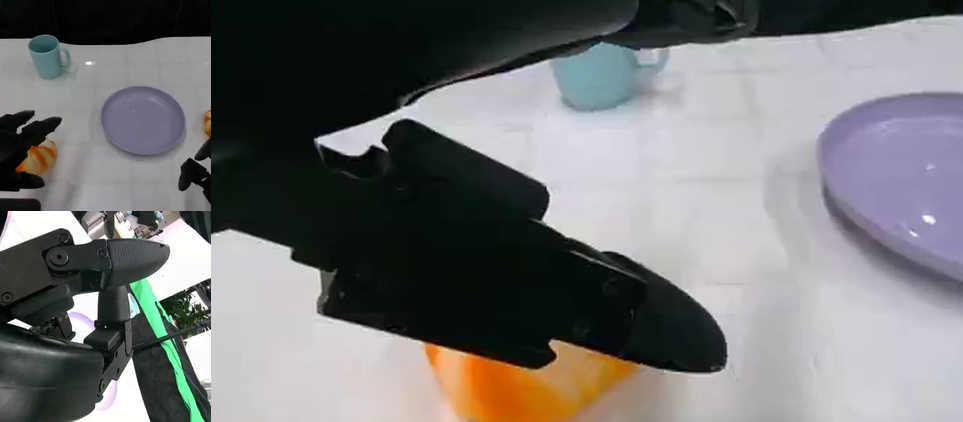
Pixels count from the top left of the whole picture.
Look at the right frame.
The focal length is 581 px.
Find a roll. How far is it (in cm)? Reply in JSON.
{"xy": [523, 385], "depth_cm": 22.2}
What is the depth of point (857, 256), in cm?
31.8
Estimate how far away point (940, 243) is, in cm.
32.0
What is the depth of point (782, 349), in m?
0.269
